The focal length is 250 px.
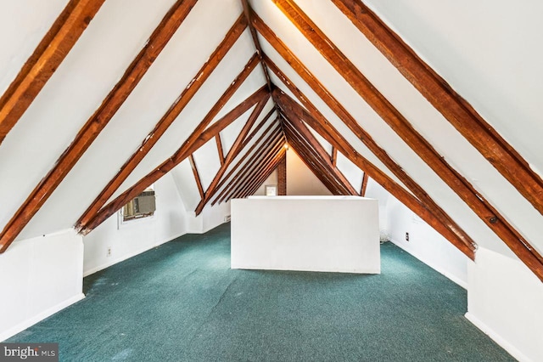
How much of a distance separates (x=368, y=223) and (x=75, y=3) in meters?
4.25

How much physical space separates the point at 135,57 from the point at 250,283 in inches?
126

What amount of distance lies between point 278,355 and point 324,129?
9.24ft

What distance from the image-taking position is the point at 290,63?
2.57 m

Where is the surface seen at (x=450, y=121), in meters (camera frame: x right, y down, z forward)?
(0.98, -0.33, 1.35)

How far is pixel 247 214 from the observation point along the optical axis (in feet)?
14.8

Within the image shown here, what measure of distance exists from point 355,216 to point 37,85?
4.07m

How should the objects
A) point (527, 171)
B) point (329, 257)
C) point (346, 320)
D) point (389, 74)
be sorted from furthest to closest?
1. point (329, 257)
2. point (346, 320)
3. point (389, 74)
4. point (527, 171)

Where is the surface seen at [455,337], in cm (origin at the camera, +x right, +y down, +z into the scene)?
(177, 151, 239)

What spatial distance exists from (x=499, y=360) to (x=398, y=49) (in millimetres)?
2651

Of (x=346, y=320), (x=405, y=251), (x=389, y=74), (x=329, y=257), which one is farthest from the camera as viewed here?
(x=405, y=251)

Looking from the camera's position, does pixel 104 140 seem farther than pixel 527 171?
Yes

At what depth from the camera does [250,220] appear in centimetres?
449

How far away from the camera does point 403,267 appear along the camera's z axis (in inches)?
172

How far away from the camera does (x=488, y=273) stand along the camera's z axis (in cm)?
248

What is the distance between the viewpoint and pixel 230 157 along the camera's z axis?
193 inches

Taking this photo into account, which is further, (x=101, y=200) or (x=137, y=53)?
(x=101, y=200)

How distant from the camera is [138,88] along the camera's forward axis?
6.95 ft

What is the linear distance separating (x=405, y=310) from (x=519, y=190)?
2.22 m

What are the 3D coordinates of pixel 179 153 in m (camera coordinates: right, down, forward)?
(-1.37, -0.41, 3.68)

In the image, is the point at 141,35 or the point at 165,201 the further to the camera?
the point at 165,201

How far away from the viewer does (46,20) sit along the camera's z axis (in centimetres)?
128

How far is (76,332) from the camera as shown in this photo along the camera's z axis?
2.46m
